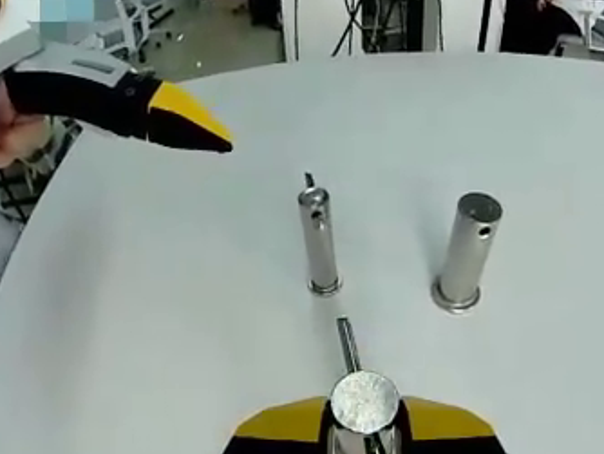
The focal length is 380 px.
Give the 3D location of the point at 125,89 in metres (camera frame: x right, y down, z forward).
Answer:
(-0.090, -0.068, 0.169)

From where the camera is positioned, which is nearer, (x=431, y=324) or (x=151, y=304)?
(x=431, y=324)

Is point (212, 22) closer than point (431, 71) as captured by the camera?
No

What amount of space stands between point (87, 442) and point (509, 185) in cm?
31.2

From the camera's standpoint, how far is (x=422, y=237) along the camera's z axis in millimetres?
223

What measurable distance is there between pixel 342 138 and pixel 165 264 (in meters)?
0.17

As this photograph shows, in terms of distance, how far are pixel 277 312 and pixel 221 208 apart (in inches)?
3.77

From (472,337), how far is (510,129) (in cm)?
21.9

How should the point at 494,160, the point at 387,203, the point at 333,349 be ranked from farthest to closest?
the point at 494,160
the point at 387,203
the point at 333,349

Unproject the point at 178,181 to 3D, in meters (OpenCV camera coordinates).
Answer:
(-0.098, -0.036, 0.291)

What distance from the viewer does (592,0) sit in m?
1.43

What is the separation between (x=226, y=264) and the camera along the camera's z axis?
225mm

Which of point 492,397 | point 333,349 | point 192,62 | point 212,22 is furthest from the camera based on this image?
point 212,22

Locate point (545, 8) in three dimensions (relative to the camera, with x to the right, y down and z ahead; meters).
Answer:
(1.346, -1.274, 1.597)

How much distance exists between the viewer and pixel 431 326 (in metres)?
0.18

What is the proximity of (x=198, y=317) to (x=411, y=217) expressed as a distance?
14.2 centimetres

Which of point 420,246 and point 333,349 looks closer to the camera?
point 333,349

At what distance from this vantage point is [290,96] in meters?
0.37

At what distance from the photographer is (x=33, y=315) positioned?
0.694 ft

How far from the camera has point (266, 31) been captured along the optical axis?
3.09 metres

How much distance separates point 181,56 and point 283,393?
3.25m

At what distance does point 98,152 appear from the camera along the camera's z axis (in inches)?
13.73

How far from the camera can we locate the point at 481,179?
255 millimetres
